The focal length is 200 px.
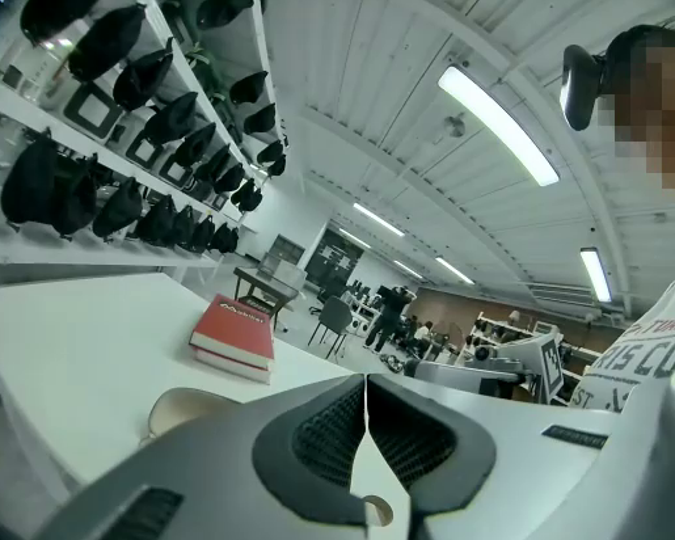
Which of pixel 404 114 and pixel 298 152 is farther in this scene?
pixel 298 152

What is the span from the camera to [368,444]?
32.9 cm

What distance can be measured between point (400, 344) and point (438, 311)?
47.28 inches

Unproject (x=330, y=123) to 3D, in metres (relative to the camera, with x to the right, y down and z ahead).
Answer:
(-0.131, -1.979, 2.370)

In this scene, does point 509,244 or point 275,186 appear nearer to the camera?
point 509,244

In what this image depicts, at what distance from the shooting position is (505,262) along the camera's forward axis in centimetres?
267.9

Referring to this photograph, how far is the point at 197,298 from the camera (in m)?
0.598

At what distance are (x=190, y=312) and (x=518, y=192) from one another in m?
2.837

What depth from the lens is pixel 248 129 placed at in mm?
1089

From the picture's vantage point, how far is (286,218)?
4219mm

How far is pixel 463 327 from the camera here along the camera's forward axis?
381.1cm

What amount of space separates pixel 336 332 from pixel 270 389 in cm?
212.0

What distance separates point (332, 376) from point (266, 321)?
0.263 metres

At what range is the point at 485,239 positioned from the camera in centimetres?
261.6

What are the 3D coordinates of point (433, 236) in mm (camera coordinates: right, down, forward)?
(2034, -737, 3922)

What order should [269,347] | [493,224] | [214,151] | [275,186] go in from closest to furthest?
[269,347]
[214,151]
[493,224]
[275,186]

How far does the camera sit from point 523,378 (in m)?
0.127

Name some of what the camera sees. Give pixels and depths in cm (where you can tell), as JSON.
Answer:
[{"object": "case", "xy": [184, 406]}, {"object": "book", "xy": [237, 337], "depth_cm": 39.6}]
